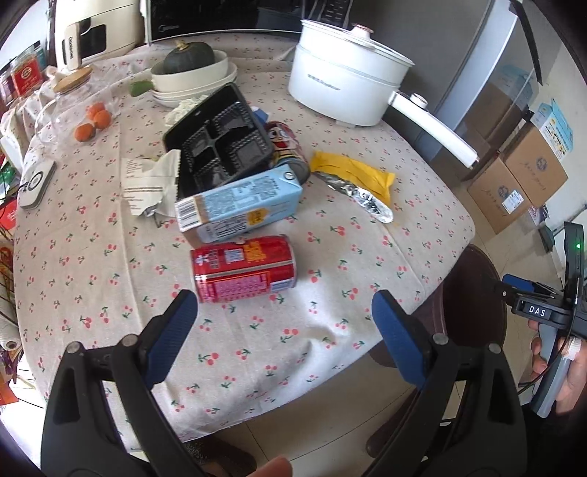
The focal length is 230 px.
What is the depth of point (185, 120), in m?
0.230
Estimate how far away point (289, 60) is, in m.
0.466
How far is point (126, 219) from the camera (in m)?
0.219
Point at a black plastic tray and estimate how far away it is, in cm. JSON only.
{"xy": [219, 141], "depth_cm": 22.8}
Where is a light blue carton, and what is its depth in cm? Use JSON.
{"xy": [239, 204], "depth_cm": 19.5}
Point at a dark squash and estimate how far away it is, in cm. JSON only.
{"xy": [189, 58], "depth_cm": 27.9}
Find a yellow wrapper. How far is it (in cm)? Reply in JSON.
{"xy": [352, 176], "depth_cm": 27.9}
